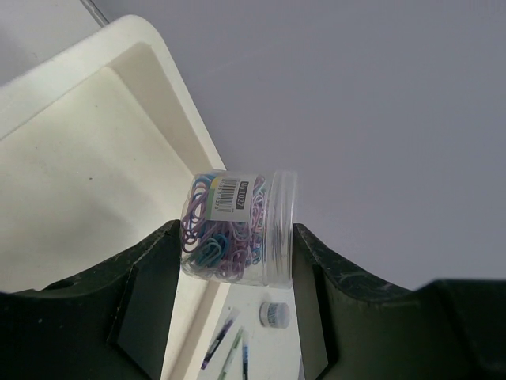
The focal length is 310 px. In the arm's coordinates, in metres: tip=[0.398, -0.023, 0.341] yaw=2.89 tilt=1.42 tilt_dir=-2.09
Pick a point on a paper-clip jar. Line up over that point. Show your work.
Paper-clip jar: pixel (238, 214)
Spot straight below the gripper: (235, 227)
Gap right in the image ≈ -0.010 m
Gap up in the image ≈ 0.003 m
Image right, in the arm's axes = (cos(yaw), sin(yaw)) = (cos(2.89), sin(2.89)) = (-0.969, 0.249)
Image up, in the arm's axes = (-sin(yaw), cos(yaw)) = (-0.249, -0.969)
Move = gap right * image right + gap up * image up = -0.010 * (-0.969, 0.249) + 0.003 * (-0.249, -0.969) = (0.009, -0.005) m
Goal = tip + move = (0.398, -0.023) + (0.009, -0.005) = (0.407, -0.028) m
Distance to move = sqrt(0.009^2 + (-0.005)^2) = 0.010 m
Lined up to begin with (within 0.02 m)? 0.010 < 0.02, so yes
